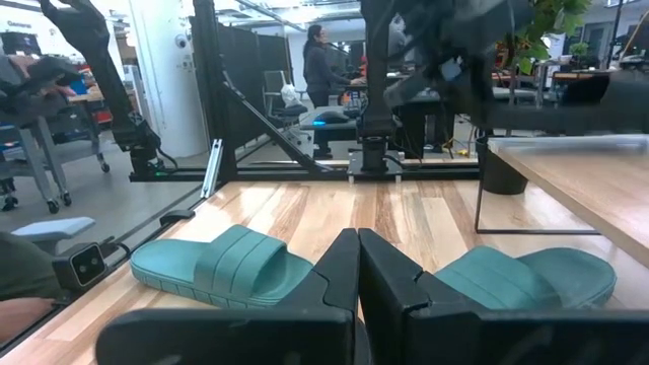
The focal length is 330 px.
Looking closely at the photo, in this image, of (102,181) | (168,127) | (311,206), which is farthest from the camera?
(168,127)

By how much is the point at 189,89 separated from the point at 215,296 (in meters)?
3.733

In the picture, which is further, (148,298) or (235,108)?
(235,108)

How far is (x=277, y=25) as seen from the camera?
4495 mm

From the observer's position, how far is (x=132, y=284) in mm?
432

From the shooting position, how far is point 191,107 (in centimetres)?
369.5

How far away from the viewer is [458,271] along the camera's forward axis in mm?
330

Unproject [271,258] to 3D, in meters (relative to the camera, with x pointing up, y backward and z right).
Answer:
(-0.087, -0.389, -0.063)

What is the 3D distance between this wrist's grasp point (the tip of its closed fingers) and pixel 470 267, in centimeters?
26.8

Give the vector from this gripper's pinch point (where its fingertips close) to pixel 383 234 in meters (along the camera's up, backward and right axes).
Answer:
(-0.061, -0.417, 0.083)

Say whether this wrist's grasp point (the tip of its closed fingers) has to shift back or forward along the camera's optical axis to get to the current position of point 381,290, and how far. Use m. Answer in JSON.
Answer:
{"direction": "back", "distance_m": 0.035}

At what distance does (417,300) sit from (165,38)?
4060 mm

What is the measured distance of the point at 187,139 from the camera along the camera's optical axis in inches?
148.45

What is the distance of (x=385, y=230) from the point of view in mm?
537

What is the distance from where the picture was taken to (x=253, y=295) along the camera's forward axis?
1.172 ft

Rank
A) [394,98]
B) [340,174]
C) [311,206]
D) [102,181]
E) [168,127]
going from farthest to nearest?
[168,127] > [102,181] > [340,174] > [311,206] > [394,98]

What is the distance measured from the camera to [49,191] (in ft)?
9.052

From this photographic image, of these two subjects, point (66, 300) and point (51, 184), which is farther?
point (51, 184)

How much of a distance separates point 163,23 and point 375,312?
4.066m

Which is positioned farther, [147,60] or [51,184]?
[147,60]

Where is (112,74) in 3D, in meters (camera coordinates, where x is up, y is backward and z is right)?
(0.248, -0.736, -0.480)

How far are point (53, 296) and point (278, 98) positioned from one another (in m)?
4.318

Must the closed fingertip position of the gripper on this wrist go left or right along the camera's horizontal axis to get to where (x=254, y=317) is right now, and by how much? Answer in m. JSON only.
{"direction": "left", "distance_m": 0.018}

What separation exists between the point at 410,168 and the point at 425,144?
0.416 meters

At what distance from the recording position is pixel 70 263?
0.400 meters

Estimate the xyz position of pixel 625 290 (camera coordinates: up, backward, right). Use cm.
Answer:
(-12.0, -36.9, 33.9)

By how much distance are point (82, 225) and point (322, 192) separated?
0.430 meters
